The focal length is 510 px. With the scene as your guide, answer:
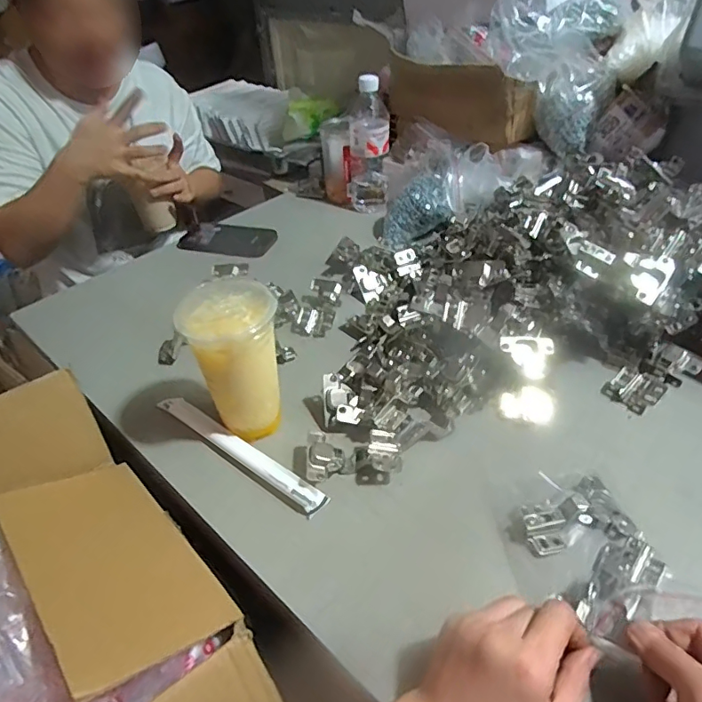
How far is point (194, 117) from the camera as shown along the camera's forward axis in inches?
41.47

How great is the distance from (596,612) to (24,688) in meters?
0.410

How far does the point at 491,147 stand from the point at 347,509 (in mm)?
624

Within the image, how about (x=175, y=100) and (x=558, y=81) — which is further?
(x=175, y=100)

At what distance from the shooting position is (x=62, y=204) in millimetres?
837

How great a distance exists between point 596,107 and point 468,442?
0.570 metres

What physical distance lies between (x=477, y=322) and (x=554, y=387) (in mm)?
109

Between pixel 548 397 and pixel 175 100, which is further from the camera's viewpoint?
pixel 175 100

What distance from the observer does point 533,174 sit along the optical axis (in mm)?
797

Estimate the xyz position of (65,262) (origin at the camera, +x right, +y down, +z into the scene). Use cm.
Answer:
(-53.2, -16.5, 94.8)

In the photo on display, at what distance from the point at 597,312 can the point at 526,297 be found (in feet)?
0.269

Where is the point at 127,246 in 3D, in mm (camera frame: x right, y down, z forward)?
(-446, -208, 1014)

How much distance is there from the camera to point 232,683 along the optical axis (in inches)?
14.42

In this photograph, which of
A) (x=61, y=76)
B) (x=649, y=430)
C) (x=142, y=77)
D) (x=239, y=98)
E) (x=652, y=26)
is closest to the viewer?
(x=649, y=430)

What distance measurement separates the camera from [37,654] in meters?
0.377

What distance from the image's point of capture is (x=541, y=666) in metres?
0.308

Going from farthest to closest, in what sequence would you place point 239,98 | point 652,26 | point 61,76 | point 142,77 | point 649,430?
1. point 239,98
2. point 142,77
3. point 61,76
4. point 652,26
5. point 649,430

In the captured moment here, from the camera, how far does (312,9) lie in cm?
128.6

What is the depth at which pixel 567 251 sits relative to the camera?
61.0 centimetres

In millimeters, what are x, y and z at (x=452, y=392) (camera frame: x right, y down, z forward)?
(109, 44, 544)

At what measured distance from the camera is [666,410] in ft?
1.757

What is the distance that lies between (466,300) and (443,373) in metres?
0.089
